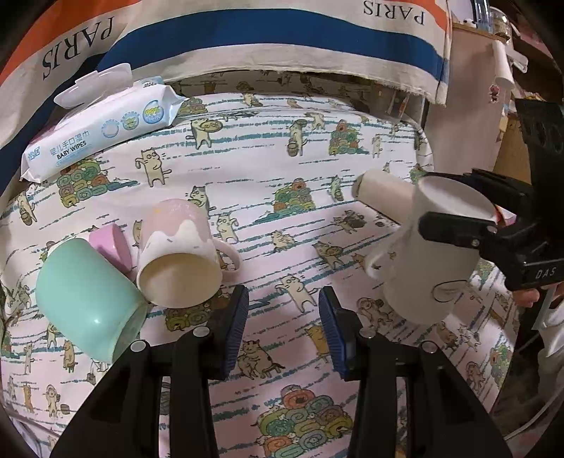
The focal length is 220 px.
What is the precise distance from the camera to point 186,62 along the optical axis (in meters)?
0.218

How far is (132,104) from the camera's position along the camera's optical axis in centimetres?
15.4

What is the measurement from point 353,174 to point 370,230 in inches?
4.99

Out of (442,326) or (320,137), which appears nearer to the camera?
(442,326)

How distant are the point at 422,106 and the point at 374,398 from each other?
63.7 centimetres

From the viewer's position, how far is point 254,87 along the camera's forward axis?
1.159 feet

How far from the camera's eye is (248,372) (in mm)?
162

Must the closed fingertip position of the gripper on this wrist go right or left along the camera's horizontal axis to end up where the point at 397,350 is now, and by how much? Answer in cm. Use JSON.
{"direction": "right", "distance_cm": 4.8}

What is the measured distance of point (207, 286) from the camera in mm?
208

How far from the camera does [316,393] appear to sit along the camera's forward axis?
149 millimetres

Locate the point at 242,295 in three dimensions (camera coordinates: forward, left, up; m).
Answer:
(0.110, 0.020, -0.032)

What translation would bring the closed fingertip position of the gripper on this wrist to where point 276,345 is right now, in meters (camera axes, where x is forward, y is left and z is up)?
(0.055, 0.004, -0.069)

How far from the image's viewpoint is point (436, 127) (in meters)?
0.398

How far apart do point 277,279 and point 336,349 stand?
0.554 ft

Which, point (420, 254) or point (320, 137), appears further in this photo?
point (320, 137)

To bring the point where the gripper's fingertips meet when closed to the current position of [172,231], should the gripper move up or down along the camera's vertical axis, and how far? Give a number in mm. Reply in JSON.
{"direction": "up", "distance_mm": 38}

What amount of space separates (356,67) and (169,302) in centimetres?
47.3

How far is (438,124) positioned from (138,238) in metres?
0.681

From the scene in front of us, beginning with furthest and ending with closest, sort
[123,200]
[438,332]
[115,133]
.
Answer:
[123,200], [438,332], [115,133]

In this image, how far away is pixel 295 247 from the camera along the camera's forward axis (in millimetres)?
290

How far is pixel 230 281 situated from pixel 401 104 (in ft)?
1.517

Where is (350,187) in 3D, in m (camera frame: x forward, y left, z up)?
(0.402, -0.137, 0.094)

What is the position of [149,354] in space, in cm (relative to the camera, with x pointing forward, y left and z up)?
(6.3, 5.1, -4.6)

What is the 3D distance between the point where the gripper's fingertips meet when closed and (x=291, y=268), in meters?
0.132

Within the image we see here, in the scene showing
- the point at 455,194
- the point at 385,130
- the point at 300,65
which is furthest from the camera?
the point at 385,130

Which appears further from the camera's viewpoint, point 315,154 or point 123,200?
point 315,154

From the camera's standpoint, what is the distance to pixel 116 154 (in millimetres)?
182
